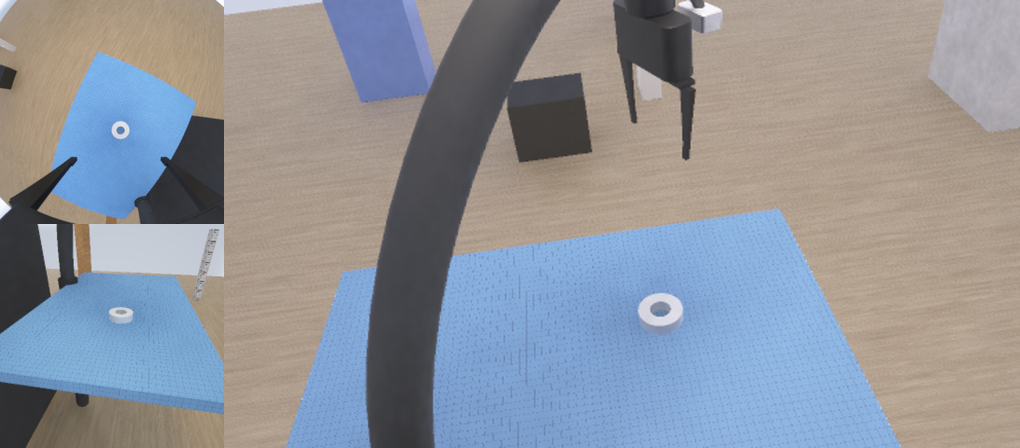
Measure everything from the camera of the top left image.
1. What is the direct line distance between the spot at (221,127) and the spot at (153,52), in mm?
Roughly 1191mm.
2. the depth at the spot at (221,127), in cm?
About 38.5cm from the camera.
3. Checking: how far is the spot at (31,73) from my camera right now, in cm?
About 131.8cm.
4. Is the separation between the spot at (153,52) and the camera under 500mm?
Nope
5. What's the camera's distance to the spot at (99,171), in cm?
About 45.2cm from the camera.
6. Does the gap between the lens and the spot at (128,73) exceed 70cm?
Nope
